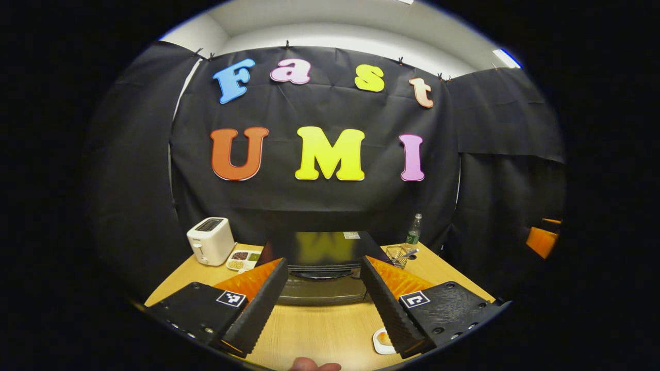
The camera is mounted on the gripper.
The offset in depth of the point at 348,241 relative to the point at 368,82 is -31.0 centimetres.
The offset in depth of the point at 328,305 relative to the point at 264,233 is -38.8 centimetres.
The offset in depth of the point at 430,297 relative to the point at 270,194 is -64.3 centimetres.
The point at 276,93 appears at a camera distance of 65.0 centimetres.
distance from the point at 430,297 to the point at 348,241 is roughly 35.6 centimetres
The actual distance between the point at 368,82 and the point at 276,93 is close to 49.8 centimetres.
